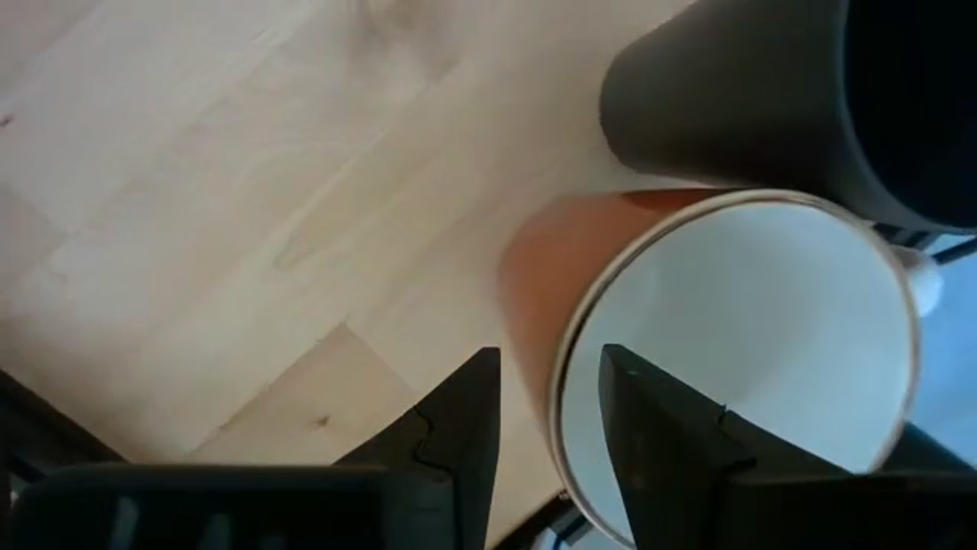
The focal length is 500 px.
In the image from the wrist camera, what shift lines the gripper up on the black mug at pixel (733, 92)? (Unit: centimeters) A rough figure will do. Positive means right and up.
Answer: +6, +6
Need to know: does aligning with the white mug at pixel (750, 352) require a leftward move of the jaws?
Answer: no
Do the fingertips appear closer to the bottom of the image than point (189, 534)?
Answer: no
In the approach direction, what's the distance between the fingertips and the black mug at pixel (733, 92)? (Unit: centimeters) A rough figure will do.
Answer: 5
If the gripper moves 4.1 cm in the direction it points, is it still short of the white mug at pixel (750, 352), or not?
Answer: no
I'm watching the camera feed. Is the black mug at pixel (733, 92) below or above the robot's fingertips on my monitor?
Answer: above
